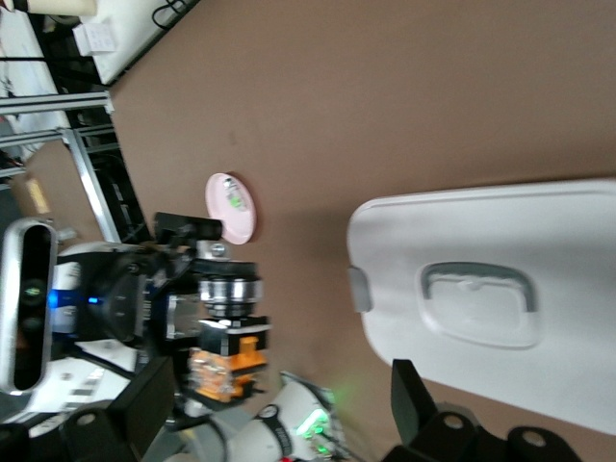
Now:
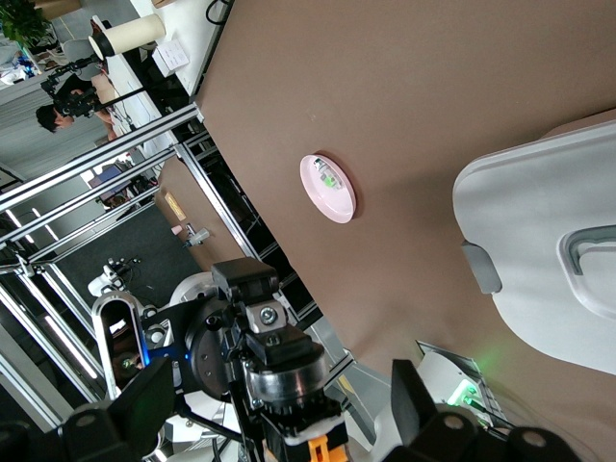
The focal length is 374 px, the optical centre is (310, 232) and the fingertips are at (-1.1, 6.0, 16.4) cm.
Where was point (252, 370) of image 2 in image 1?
[207, 279]
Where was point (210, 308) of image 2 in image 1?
[129, 259]
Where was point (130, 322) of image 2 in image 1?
[46, 252]
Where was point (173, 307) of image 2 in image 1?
[84, 254]
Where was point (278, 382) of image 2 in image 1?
[230, 289]
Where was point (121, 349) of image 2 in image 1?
[31, 279]
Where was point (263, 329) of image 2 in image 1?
[213, 257]
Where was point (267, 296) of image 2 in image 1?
[216, 237]
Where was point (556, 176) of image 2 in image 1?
[425, 220]
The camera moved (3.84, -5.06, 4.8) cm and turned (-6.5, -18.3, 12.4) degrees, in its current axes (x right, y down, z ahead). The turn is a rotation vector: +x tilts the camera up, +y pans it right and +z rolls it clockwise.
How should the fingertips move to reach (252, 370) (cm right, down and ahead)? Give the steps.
Match in image 1: (207, 279)
Lens distortion: small
With the camera's turn undone = (207, 279) rotated by (6.5, 18.3, -12.4) degrees = (336, 243)
Parallax in y = 243 - 370 = -127 px
Pixels from centre = 243 - 232 = 11 px
Depth = (focal length * move down - pixels from centre * move ahead) / parallax = (374 * (-5.06) - 11 * 4.8) / (-127) = (-1892.44 - 52.8) / (-127) = -1945.24 / (-127) = 15.3 cm
Right of the camera = (x - centre x) * depth / focal length = (252 - 310) * 15.3 / 374 = -2.4 cm
Down from the camera = (y - centre y) * depth / focal length = (370 - 232) * 15.3 / 374 = 5.6 cm
From the fingertips = (right, down, depth) - fingertips = (-2.4, 5.6, 15.3) - (-1.1, 6.0, 16.4) = (-1.3, -0.4, -1.1) cm
Is that point where the fingertips would close? yes
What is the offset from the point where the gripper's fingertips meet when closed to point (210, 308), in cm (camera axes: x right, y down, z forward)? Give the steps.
Match in image 1: (129, 259)
Lens distortion: small
With the camera's turn undone = (129, 259) rotated by (6.5, 18.3, -12.4) degrees = (265, 238)
Parallax in y = 238 - 308 = -70 px
Pixels from centre = 238 - 232 = 6 px
Depth = (focal length * move down - pixels from centre * move ahead) / parallax = (374 * (-5.06) - 6 * 4.8) / (-70) = (-1892.44 - 28.8) / (-70) = -1921.24 / (-70) = 27.4 cm
Right of the camera = (x - centre x) * depth / focal length = (210 - 310) * 27.4 / 374 = -7.3 cm
Down from the camera = (y - centre y) * depth / focal length = (308 - 232) * 27.4 / 374 = 5.6 cm
From the fingertips = (right, down, depth) - fingertips = (-7.3, 5.6, 27.4) - (-1.1, 6.0, 16.4) = (-6.2, -0.4, 11.0) cm
Is that point where the fingertips would close? no
